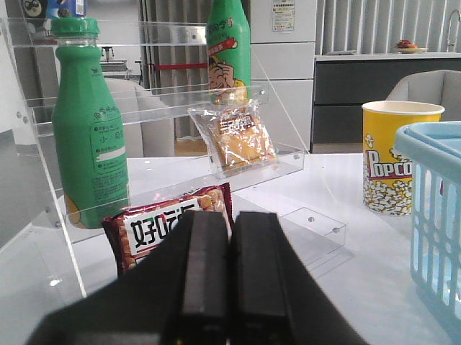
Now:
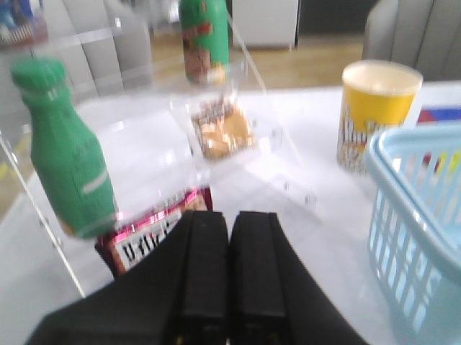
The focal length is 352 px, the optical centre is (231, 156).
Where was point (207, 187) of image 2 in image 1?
[227, 184]
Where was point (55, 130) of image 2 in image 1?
[81, 86]
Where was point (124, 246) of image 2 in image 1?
[133, 224]
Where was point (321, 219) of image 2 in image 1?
[353, 250]
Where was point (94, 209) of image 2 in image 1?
[105, 185]
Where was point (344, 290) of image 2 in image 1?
[389, 316]
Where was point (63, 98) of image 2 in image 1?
[92, 55]
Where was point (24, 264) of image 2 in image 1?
[16, 281]
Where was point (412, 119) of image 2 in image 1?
hidden
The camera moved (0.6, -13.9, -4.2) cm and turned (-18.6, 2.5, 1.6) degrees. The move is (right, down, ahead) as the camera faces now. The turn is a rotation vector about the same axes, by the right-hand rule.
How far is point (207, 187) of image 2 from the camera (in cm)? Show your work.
Same point in image 1: (227, 184)
Lens distortion: small
With the camera's turn undone = (227, 184) rotated by (18.6, -2.5, -1.6) degrees = (210, 68)
Parallax in y = 68 - 187 = -119 px
Pixels from centre = 68 - 156 = -88 px
Depth = (focal length * move down - pixels from centre * move ahead) / parallax = (352 * (-13.9) - (-88) * (-4.2)) / (-119) = (-4892.8 - 369.6) / (-119) = -5262.4 / (-119) = 44.2 cm
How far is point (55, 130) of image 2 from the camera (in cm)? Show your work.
Same point in image 1: (81, 86)
Lens distortion: small
With the camera's turn undone = (81, 86) rotated by (18.6, -2.5, -1.6) degrees = (37, -44)
Parallax in y = -44 - 130 = -174 px
Pixels from centre = -44 - 156 = -200 px
Depth = (focal length * move down - pixels from centre * move ahead) / parallax = (352 * (-13.9) - (-200) * (-4.2)) / (-174) = (-4892.8 - 840) / (-174) = -5732.8 / (-174) = 32.9 cm
